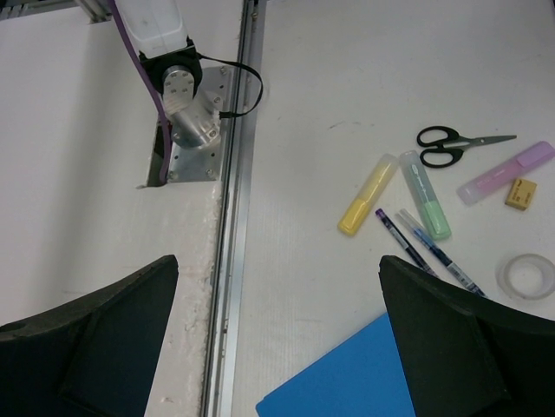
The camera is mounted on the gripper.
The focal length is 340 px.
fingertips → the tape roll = 355 millimeters
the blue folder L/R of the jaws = right
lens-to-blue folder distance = 370 millimeters
